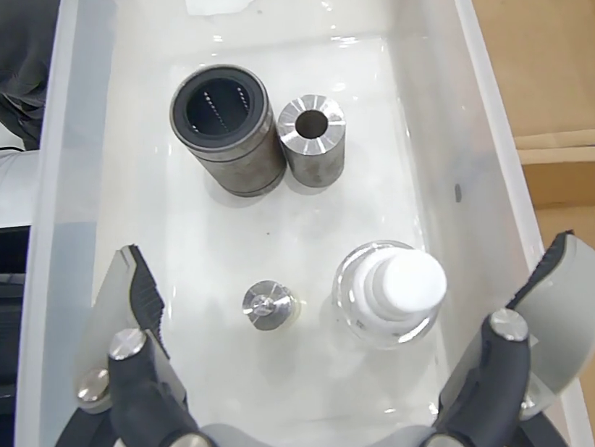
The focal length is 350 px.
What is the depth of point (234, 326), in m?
0.218
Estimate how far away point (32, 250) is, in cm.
13.0
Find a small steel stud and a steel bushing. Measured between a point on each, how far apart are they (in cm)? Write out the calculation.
Small steel stud: pixel (268, 303), depth ≈ 17.2 cm
Steel bushing: pixel (312, 138), depth ≈ 20.9 cm
Offset in the image plane ≈ 9.3 cm
Depth offset = 20.9 − 17.2 = 3.7 cm
Straight-line distance = √(offset in the image plane² + depth offset²) = √(9.3² + 3.7²) = 10.0 cm
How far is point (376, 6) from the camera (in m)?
0.244
